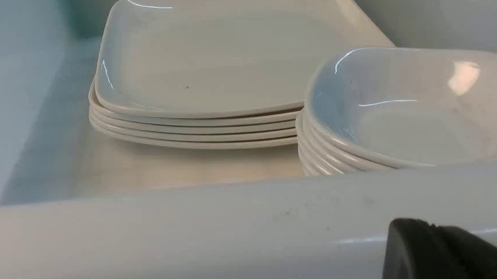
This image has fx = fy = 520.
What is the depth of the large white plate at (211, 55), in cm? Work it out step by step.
True size ~ 23.1 cm
Edge pixels: (97, 66), (382, 33)
Size in pixels = sqrt((382 - 97)**2 + (66 - 33)**2) = 287 px
Depth = focal length * true size / size in pixels = 520 * 23.1 / 287 = 41.9 cm
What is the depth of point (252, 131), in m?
0.362
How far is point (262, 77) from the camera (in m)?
0.416
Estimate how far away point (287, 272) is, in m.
0.141
